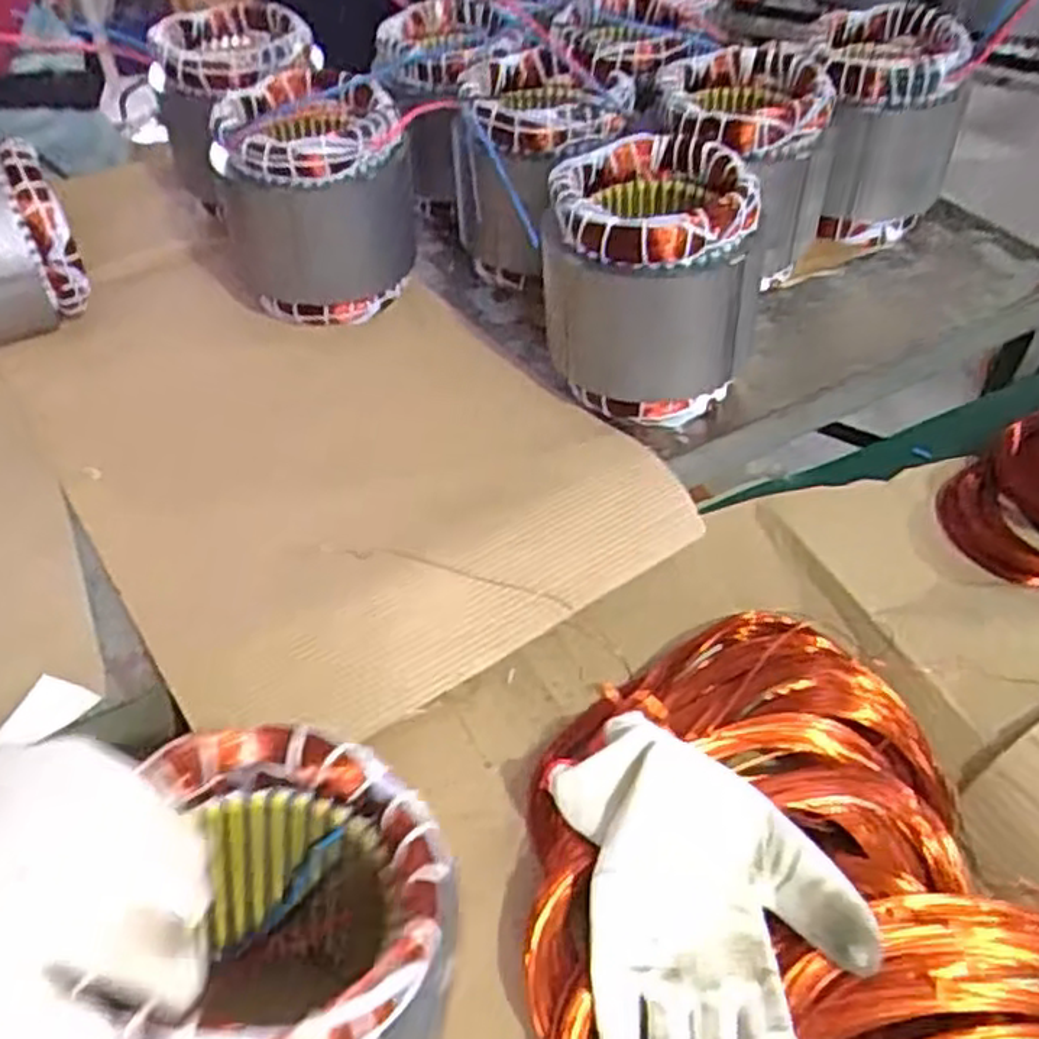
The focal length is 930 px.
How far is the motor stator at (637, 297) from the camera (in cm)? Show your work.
Edge pixels: (646, 131), (646, 426)
True size ~ 22.0 cm
Size in the image = 426 - 131 = 295 px
Distance = focal length * true size / size in the image = 930 * 22.0 / 295 = 69.4 cm
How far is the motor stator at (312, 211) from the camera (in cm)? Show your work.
Edge pixels: (305, 67), (305, 325)
True size ~ 21.7 cm
Size in the image = 325 - 67 = 258 px
Distance = focal length * true size / size in the image = 930 * 21.7 / 258 = 78.2 cm
